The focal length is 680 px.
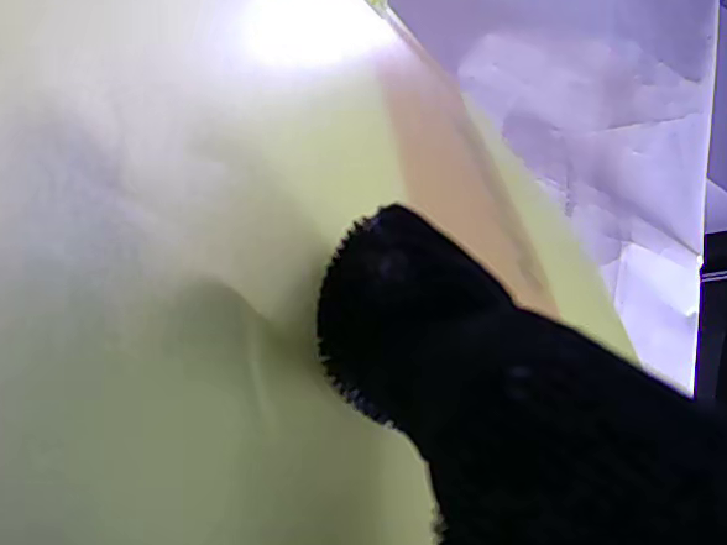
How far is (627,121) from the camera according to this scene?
99.4 cm

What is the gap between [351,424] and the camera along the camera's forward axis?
0.112 meters

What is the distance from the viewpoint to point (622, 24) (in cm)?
106.9

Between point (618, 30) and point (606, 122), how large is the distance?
174mm

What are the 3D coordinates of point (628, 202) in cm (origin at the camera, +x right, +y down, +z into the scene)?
(31.4, -8.2, 93.8)

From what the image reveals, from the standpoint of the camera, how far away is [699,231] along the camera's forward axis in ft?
3.271

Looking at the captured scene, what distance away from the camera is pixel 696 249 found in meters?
0.986

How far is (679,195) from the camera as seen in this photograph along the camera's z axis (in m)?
1.001

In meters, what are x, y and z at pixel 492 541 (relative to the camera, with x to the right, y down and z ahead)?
(0.012, 0.025, 0.066)

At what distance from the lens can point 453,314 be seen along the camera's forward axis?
0.085m

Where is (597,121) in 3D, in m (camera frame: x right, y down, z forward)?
(0.282, -0.185, 0.960)

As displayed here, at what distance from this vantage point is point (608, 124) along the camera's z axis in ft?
3.183

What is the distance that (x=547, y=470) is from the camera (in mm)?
64
